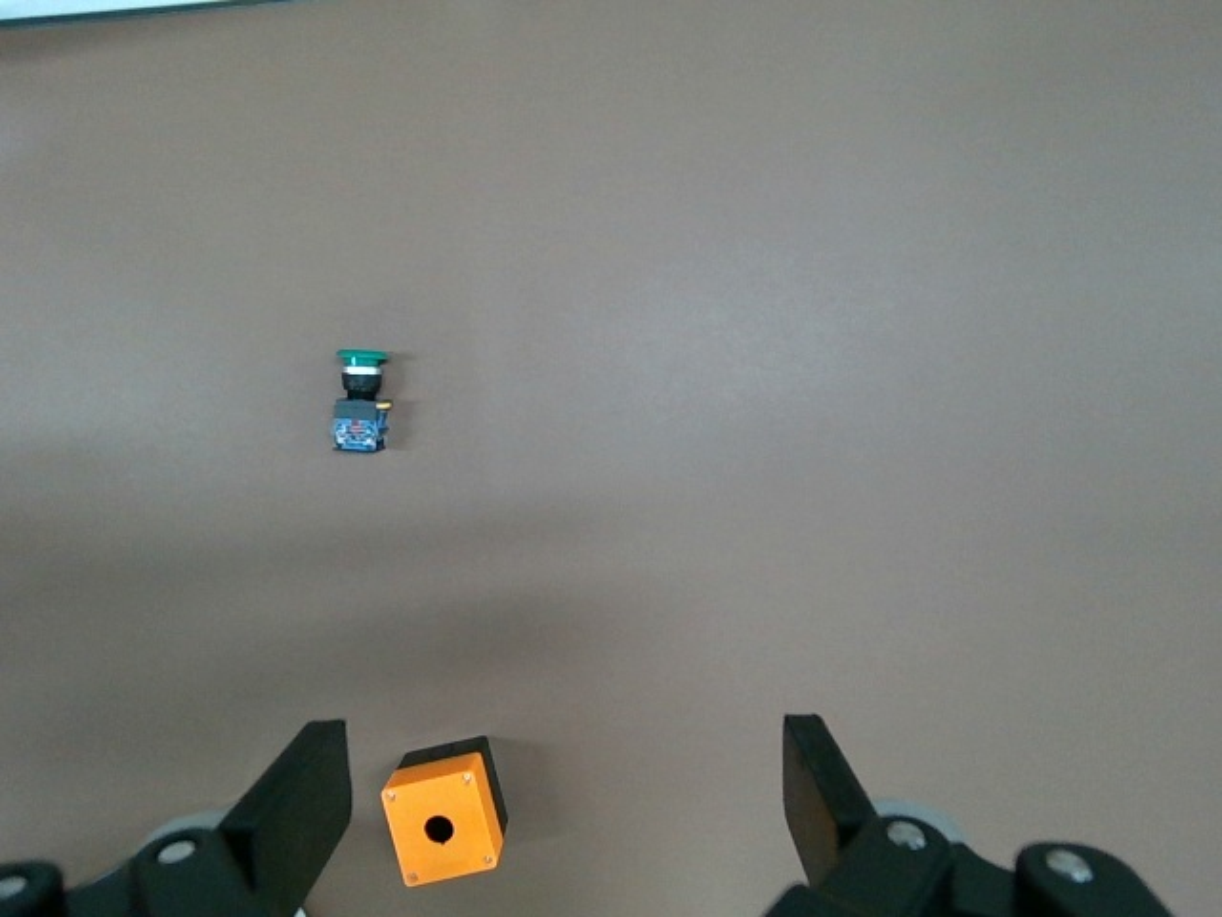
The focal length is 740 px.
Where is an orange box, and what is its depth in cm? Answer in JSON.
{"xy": [443, 801], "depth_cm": 55.2}
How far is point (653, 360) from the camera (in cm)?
59.0
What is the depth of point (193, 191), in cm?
58.1
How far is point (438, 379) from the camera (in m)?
0.59
